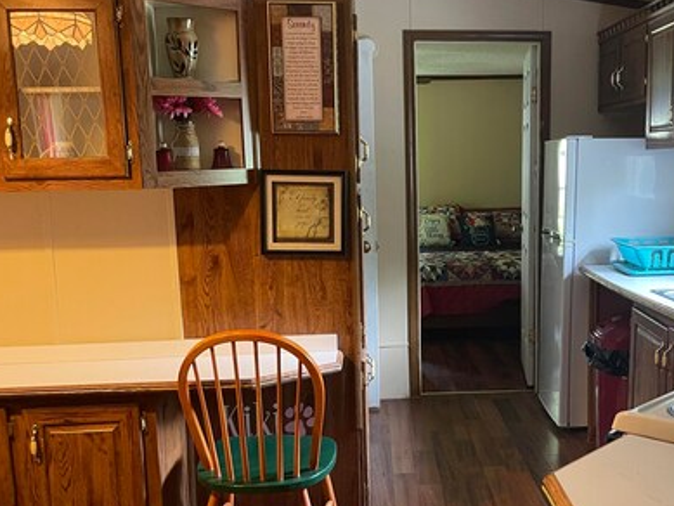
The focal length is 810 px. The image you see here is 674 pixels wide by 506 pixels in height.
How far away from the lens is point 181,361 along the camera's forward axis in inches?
111

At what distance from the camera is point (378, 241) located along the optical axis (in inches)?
189

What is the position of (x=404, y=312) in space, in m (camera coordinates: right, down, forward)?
(0.41, 0.36, 4.85)

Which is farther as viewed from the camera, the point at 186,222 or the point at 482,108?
the point at 482,108

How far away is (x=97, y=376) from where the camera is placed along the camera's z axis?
2.65 m

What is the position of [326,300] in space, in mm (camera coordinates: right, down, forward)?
(-36, 178, 3024)

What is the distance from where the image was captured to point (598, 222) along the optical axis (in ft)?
12.9

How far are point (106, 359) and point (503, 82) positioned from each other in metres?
5.58

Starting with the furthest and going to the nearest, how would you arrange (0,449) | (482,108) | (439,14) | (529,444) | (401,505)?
(482,108), (439,14), (529,444), (401,505), (0,449)

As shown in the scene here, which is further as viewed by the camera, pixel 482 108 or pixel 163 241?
pixel 482 108

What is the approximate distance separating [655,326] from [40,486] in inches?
87.8

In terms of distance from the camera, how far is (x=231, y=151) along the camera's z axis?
114 inches

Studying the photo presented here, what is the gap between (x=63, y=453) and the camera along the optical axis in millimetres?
2620

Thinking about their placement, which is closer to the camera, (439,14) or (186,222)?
(186,222)

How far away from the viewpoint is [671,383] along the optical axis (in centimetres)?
285

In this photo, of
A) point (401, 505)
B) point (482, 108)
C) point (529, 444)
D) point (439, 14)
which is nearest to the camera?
point (401, 505)

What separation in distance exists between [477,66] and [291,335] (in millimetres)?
4529

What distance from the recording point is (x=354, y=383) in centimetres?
299

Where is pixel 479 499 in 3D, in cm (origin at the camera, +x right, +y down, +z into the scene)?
(60, 104, 332)

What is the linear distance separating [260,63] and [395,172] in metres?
1.96

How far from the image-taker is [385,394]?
489 cm

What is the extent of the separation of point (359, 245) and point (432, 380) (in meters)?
2.38

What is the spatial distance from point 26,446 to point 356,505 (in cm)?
118
